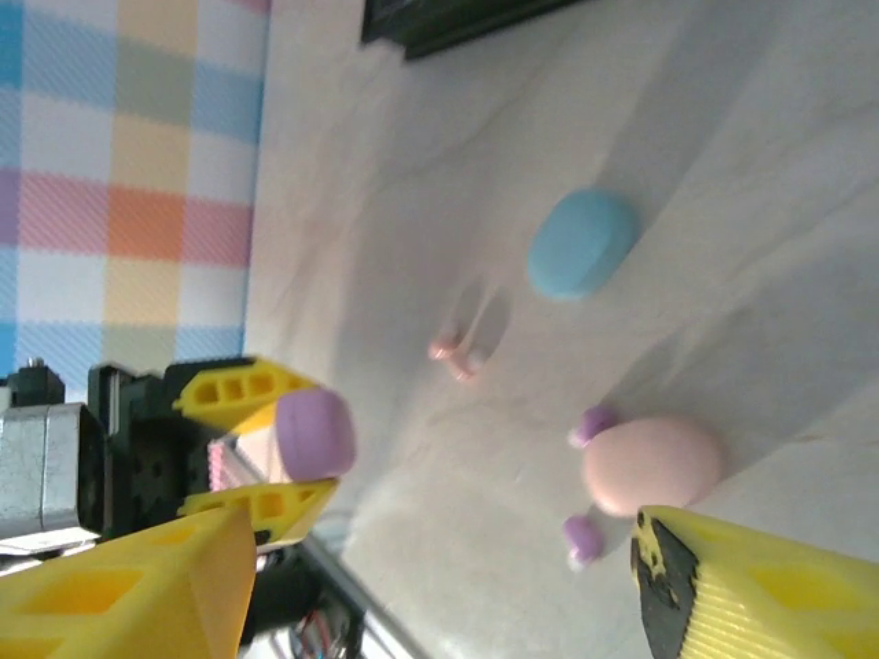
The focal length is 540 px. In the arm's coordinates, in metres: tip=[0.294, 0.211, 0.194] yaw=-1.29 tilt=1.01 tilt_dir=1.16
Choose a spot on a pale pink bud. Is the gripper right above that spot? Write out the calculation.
Pale pink bud: pixel (464, 370)
Where the gripper would land: (809, 449)
Offset right in the image ≈ -0.189 m
Offset up in the image ≈ 0.039 m
Image right, in the arm's axes = (cos(yaw), sin(yaw)) = (cos(-1.29), sin(-1.29)) = (0.277, -0.961)
Image up, in the arm's axes = (-sin(yaw), cos(yaw)) = (0.961, 0.277)
Move = offset right × image right + offset up × image up = -0.189 × (0.277, -0.961) + 0.039 × (0.961, 0.277) = (-0.015, 0.192) m
New position = tip + move = (0.294, 0.211) + (-0.015, 0.192) = (0.279, 0.403) m
Length of the move = √((-0.015)² + 0.192²) = 0.193 m
Lined up (within 0.02 m)? 0.193 ≥ 0.02, so no
